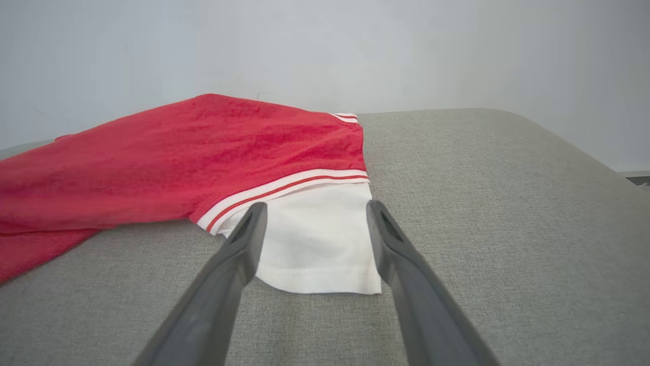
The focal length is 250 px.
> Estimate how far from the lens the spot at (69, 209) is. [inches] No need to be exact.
Somewhere near 8 inches.
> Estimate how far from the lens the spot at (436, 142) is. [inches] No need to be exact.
Somewhere near 12 inches.
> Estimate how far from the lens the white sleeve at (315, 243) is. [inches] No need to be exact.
Somewhere near 7 inches.
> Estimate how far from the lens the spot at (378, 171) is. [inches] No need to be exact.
Somewhere near 10 inches.
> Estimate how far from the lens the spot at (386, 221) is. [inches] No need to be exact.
Somewhere near 4 inches.
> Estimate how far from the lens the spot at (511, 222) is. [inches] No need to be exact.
Somewhere near 8 inches.
